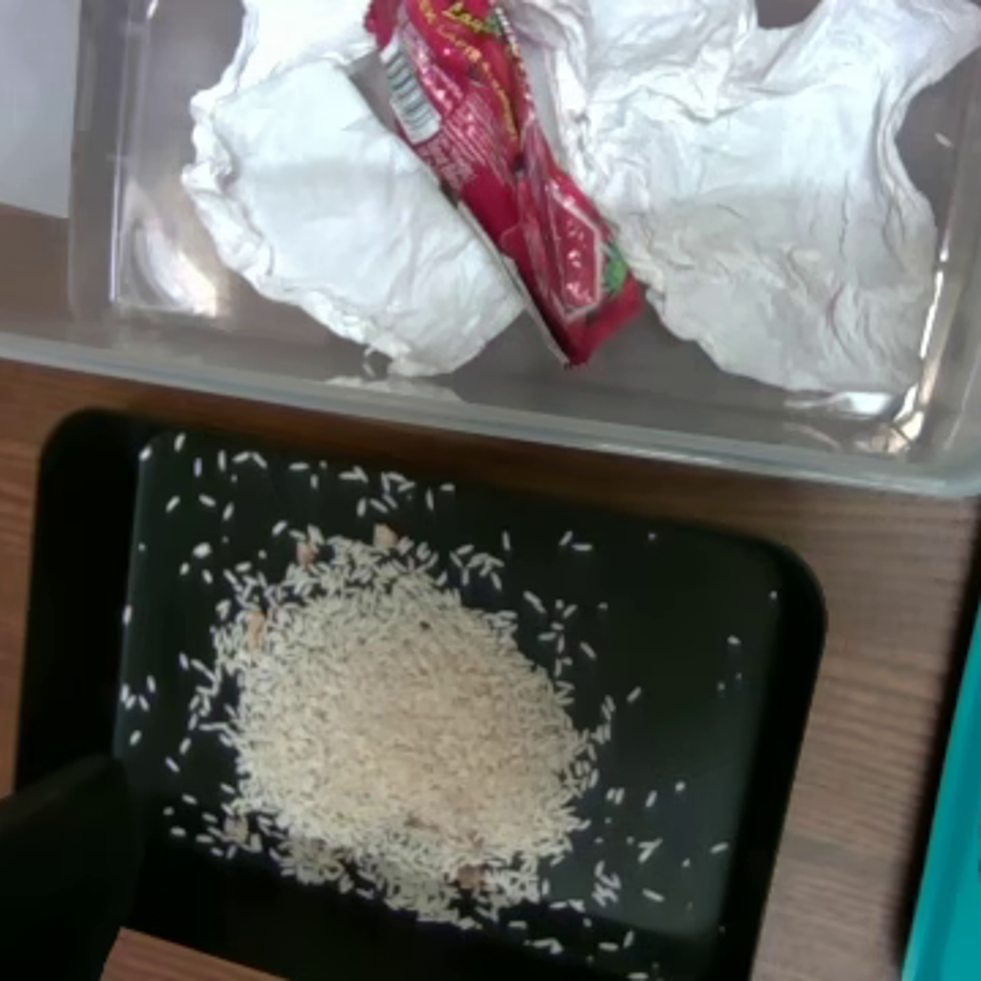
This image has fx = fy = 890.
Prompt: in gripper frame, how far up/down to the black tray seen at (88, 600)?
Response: The up/down offset of the black tray seen at (88, 600) from the tool axis, in the tool frame, is 0.113 m down.

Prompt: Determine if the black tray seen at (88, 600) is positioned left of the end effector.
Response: yes

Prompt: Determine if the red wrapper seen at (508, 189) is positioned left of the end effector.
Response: yes

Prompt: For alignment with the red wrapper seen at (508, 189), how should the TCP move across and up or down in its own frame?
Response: The gripper should go 0.017 m left and 0.037 m up.

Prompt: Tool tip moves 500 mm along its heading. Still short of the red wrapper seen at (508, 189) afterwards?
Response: no

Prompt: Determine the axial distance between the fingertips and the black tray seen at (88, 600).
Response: Estimated 0.212 m.

